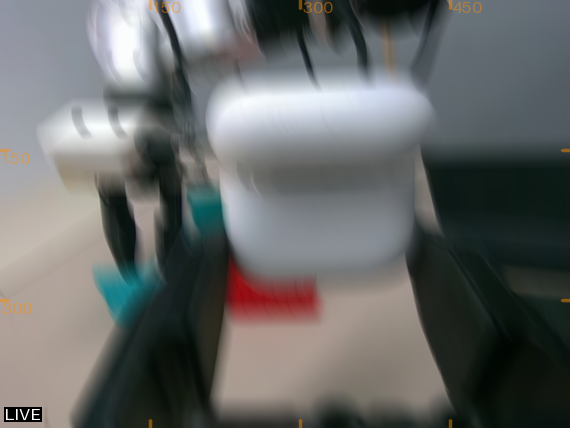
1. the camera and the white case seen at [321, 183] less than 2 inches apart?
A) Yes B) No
B) No
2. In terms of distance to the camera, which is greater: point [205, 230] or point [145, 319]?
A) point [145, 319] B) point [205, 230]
B) point [205, 230]
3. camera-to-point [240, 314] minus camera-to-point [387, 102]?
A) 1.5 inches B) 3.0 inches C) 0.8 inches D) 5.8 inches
D) 5.8 inches
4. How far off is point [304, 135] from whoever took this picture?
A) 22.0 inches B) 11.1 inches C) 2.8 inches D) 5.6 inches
C) 2.8 inches
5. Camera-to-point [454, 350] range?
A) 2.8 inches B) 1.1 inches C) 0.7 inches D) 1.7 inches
A) 2.8 inches
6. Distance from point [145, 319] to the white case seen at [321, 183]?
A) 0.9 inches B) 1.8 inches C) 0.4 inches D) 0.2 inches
B) 1.8 inches
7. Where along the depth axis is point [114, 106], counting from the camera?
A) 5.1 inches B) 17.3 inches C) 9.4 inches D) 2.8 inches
C) 9.4 inches
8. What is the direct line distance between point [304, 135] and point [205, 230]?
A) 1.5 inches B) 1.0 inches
A) 1.5 inches
